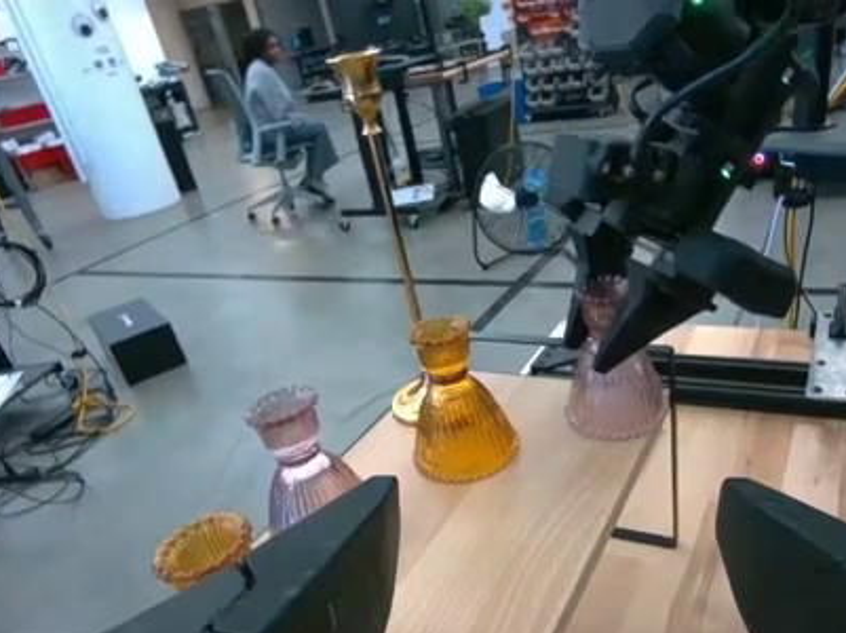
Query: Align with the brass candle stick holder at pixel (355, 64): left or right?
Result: left
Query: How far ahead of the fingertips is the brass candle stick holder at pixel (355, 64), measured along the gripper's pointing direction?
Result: ~34.4 cm
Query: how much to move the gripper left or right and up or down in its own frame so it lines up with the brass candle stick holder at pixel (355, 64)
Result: left 9.6 cm, up 9.7 cm
